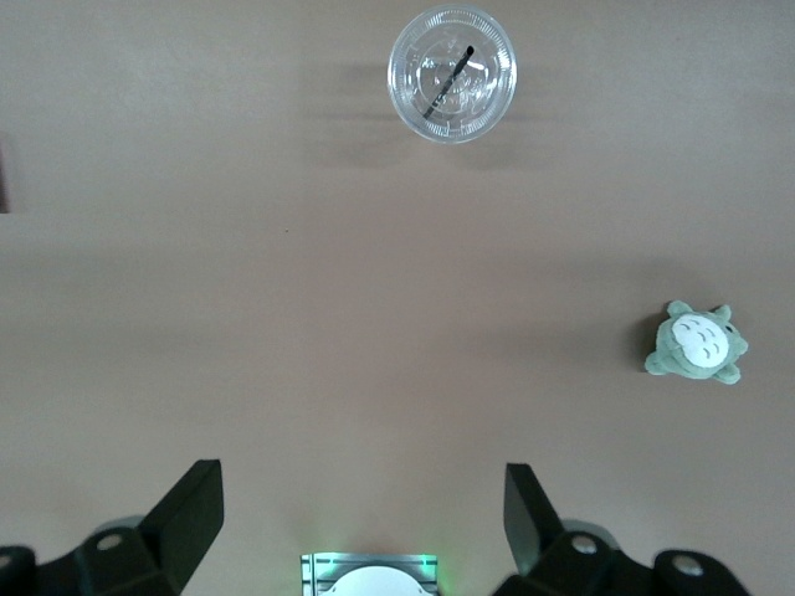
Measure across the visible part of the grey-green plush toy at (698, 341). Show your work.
Real size ≈ 10.6 cm
Opposite edges: (657, 336), (747, 347)
Apparent size = √((747 − 657)² + (347 − 336)²) = 91 px
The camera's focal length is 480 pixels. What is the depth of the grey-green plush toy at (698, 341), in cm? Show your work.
Distance from the camera = focal length × real size ÷ apparent size = 480 × 10.6 ÷ 91 = 55.9 cm
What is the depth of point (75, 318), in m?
0.57
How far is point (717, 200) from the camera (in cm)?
53.2
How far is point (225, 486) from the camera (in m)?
0.64
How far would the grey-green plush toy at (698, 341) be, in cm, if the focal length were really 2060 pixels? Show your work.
Distance from the camera = focal length × real size ÷ apparent size = 2060 × 10.6 ÷ 91 = 240.0 cm
